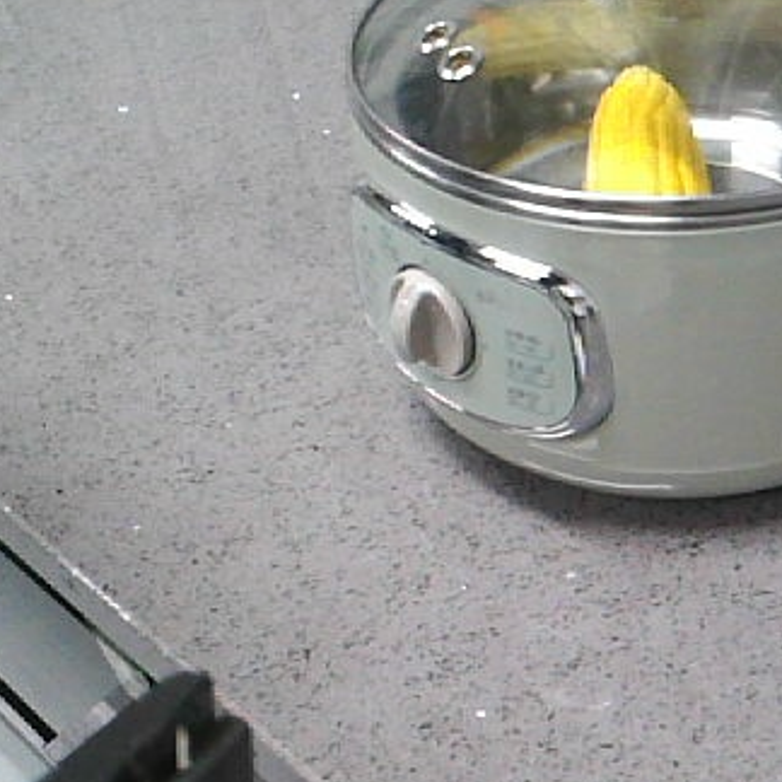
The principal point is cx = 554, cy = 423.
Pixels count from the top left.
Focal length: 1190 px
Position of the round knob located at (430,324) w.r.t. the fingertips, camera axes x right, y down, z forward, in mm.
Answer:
-45, -65, 284
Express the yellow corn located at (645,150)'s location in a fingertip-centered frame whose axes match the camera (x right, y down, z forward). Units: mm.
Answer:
32, -137, 342
